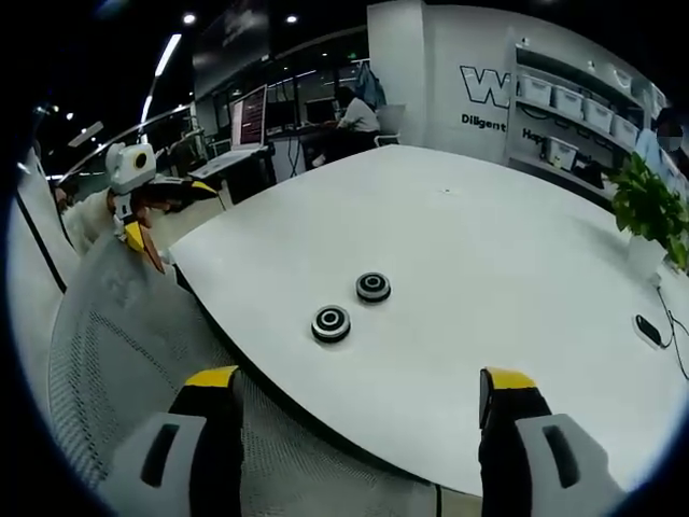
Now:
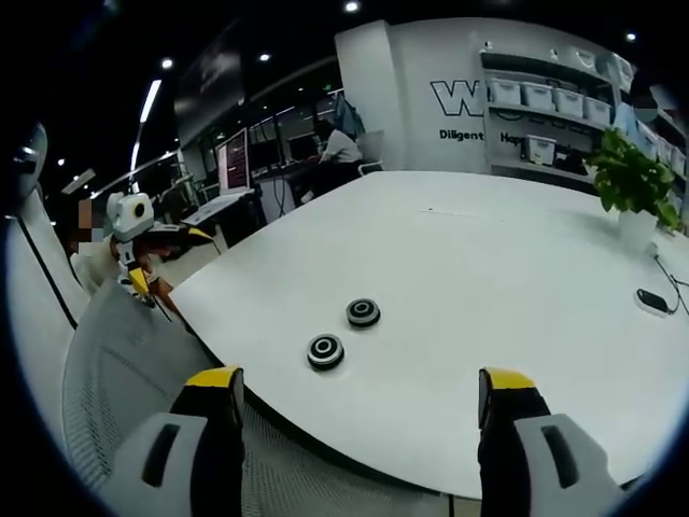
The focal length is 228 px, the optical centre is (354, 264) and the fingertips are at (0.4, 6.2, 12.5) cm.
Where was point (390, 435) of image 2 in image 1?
[391, 421]
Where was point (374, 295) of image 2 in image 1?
[385, 270]
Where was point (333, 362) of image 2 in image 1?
[338, 336]
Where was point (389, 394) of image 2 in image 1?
[393, 377]
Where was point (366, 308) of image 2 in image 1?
[377, 283]
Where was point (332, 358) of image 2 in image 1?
[337, 332]
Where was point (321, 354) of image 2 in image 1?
[326, 327]
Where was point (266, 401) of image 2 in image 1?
[265, 372]
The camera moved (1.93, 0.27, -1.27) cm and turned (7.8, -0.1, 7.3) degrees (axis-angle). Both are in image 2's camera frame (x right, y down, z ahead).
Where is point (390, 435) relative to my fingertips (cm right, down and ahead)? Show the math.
Match in image 1: (391, 421)
Lens distortion: too large to triangulate
Depth by eye ~ 16.3 cm
Right of the camera ~ 3.2 cm
Down from the camera ~ 15.5 cm
From the fingertips = (right, down, depth) - fingertips = (3.2, 15.5, 16.3) - (0.4, 6.2, 12.5) = (2.8, 9.3, 3.8) cm
Between the fingers? no
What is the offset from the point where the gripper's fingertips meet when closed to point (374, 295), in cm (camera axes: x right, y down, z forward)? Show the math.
Match in image 1: (385, 270)
Lens distortion: small
Without the rotation = (385, 270) rotated by (-7.8, 0.1, -7.3) degrees = (388, 297)
Shift in x = 388 - 374 = 14 px
Pixels from centre = 388 - 354 = 34 px
Depth = (focal length * move right - pixels from centre * move ahead) / shift = (228 * 1.93 - 34 * (-1.27)) / 14 = (440.04 - (-43.18)) / 14 = 483.22 / 14 = 34.5 cm
Right of the camera = (x - centre x) * depth / focal length = (374 - 354) * 34.5 / 228 = 3.0 cm
Down from the camera = (y - centre y) * depth / focal length = (295 - 264) * 34.5 / 228 = 4.7 cm
From the fingertips = (right, down, depth) - fingertips = (3.0, 4.7, 34.5) - (0.4, 6.2, 12.5) = (2.6, -1.5, 22.0) cm
Between the fingers? no
